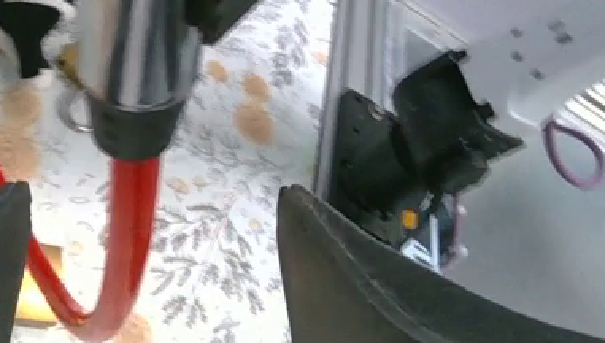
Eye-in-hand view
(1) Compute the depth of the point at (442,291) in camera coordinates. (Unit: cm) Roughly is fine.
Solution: 10 cm
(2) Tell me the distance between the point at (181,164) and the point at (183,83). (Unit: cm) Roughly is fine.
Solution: 39 cm
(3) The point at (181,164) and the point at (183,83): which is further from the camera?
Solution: the point at (181,164)
